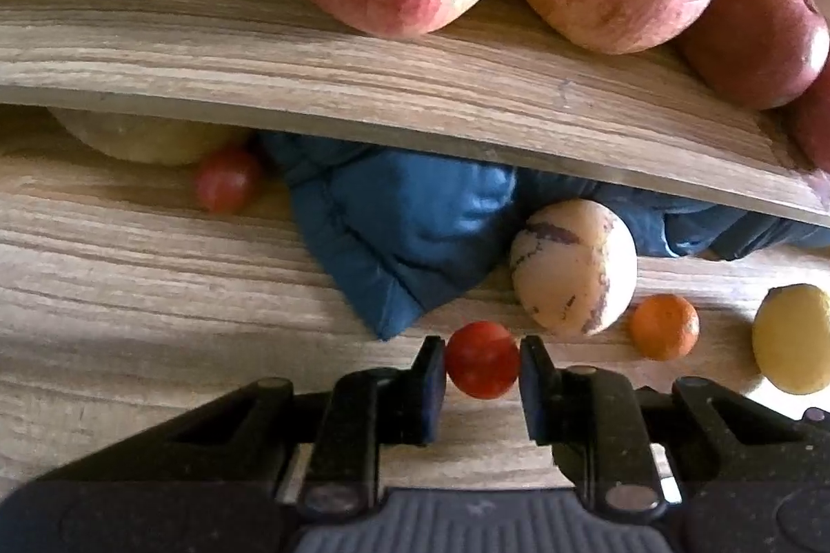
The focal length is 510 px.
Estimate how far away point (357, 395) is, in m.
0.088
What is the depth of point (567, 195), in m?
0.187
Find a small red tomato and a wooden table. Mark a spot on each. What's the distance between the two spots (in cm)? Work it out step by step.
Small red tomato: at (481, 359), depth ~ 14.2 cm
Wooden table: at (98, 299), depth ~ 14.4 cm
Offset across the image ~ 13.7 cm
Depth offset = 14.4 - 14.2 = 0.2 cm
Total distance = sqrt(offset across the image**2 + depth offset**2) = sqrt(13.7**2 + 0.2**2) = 13.7 cm
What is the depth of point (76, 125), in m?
0.142
